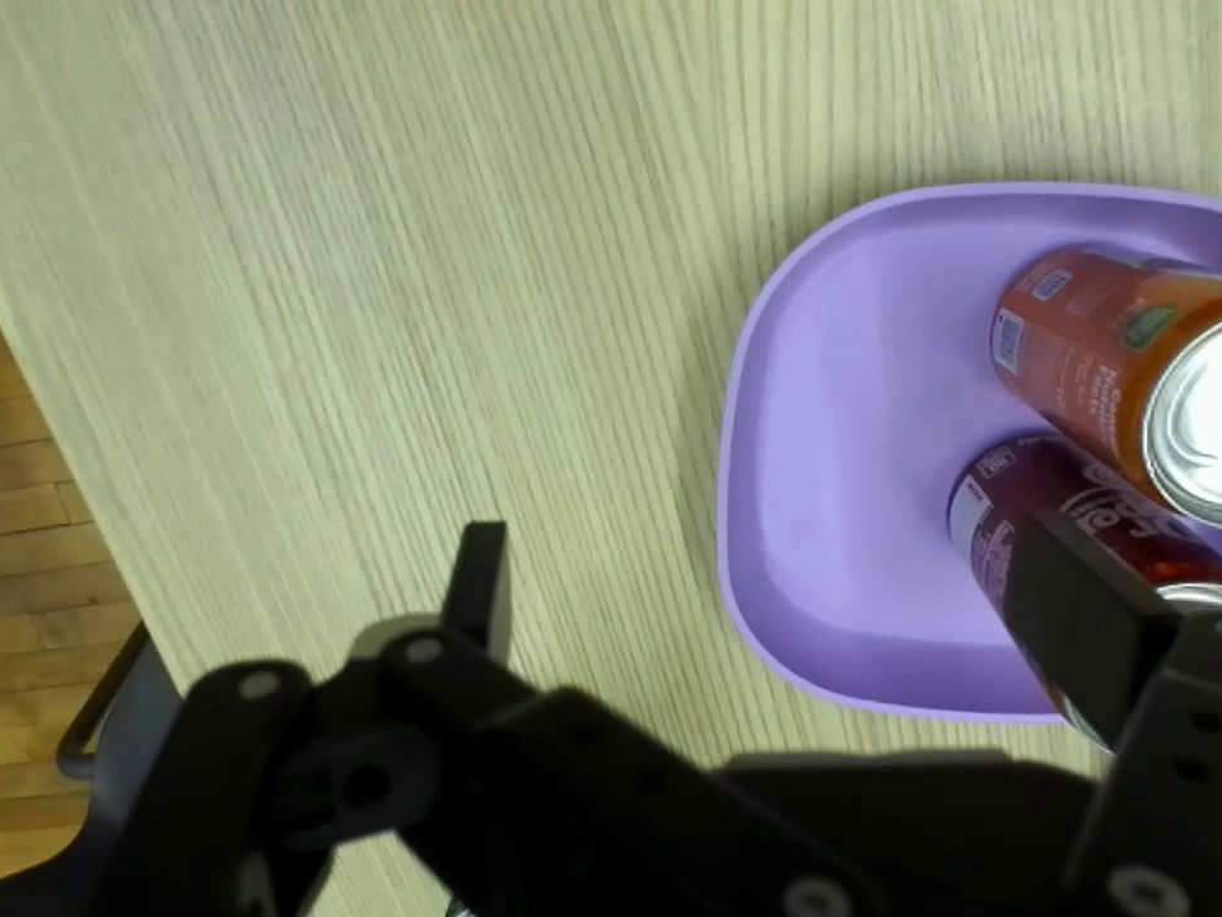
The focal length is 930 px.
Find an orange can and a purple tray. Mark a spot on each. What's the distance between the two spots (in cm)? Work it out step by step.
Orange can: pixel (1207, 373), depth ≈ 20.7 cm
Purple tray: pixel (867, 405), depth ≈ 32.5 cm
Gap across the image ≈ 4.0 cm
Depth gap = 32.5 - 20.7 = 11.8 cm
Total distance = √(gap across the image² + depth gap²) = √(4.0² + 11.8²) = 12.5 cm
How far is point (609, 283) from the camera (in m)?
0.320
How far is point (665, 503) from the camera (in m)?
0.346
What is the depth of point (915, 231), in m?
0.302
